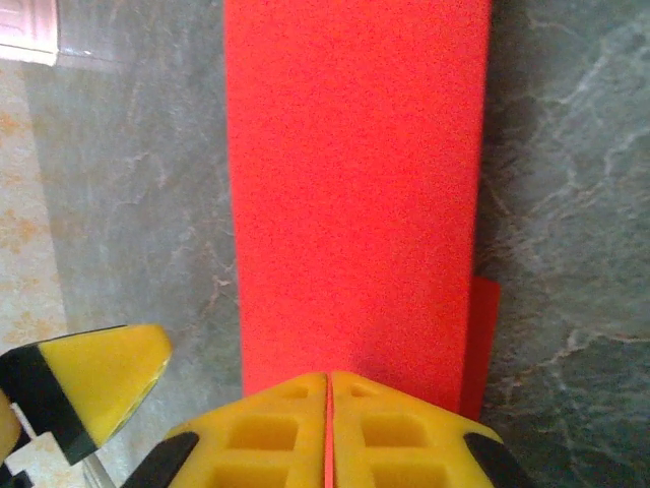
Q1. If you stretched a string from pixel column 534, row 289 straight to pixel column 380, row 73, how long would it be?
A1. 5.6 cm

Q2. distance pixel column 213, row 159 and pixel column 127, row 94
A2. 10.3 cm

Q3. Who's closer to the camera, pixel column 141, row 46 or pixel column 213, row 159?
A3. pixel column 213, row 159

